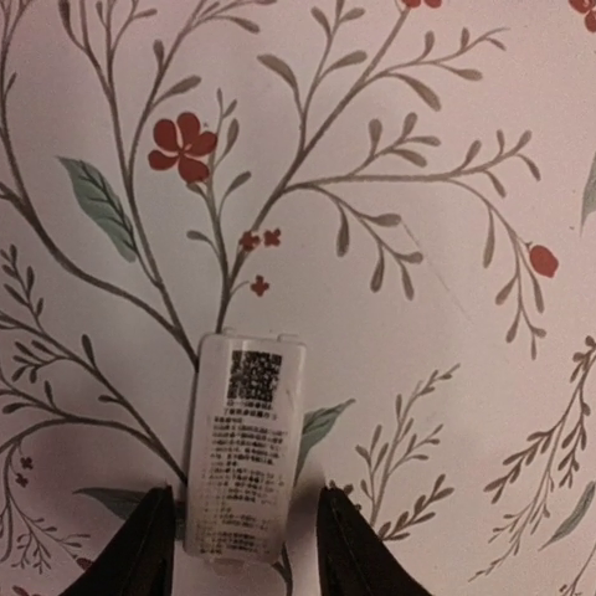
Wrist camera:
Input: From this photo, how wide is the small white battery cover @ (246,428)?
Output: About 2.5 cm
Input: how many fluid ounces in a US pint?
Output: 16 US fluid ounces
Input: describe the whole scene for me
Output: A small white plastic piece with a square code and lines of print lies on a pale surface with a floral pattern. The pattern has brownish branches, green leaves and red flowers. Two dark gripper fingertips poke in at the bottom edge, one on either side of the piece.
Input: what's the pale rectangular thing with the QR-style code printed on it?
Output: It looks like a small white plastic cover, possibly a battery cover, with printed text on it.
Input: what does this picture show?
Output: A wrist-camera view of a gripper's dark fingertips around a small printed white plastic piece on a floral-patterned surface.
